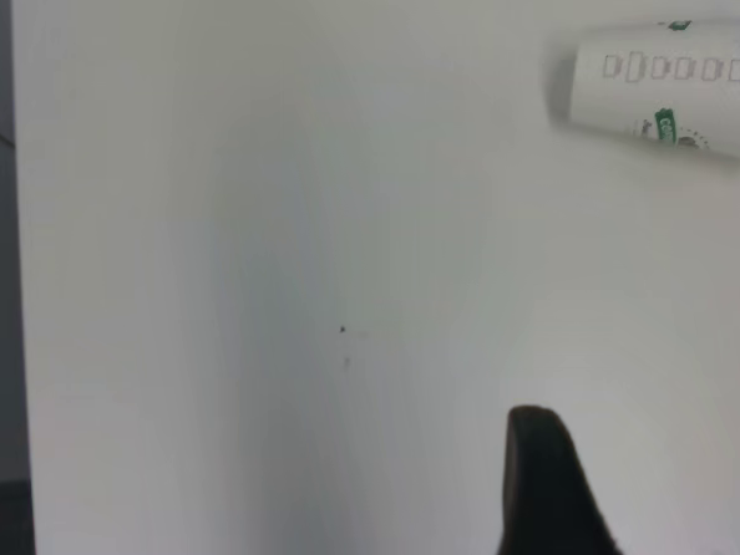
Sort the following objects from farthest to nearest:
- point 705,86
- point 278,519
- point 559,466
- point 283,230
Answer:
point 283,230
point 278,519
point 705,86
point 559,466

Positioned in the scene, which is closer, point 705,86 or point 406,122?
point 705,86

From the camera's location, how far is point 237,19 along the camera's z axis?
575mm

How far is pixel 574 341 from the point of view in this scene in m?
0.493

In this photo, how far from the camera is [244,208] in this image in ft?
1.771

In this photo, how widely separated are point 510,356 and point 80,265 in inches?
11.98

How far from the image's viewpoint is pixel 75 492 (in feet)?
1.663

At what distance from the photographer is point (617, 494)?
0.469m

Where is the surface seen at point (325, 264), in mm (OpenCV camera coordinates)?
(-30, -9, 524)

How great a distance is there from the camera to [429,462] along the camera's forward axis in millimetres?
486

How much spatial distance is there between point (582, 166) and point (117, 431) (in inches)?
14.17

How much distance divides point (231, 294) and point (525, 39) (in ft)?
0.902

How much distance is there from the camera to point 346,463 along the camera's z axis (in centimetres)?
49.1

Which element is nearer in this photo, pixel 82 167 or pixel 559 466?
pixel 559 466

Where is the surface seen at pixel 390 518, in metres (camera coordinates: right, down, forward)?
(0.013, 0.152, 0.481)

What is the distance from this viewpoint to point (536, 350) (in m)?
0.494

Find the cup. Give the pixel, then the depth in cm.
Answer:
(667, 90), 45.5 cm

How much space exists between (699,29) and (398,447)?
0.311 metres
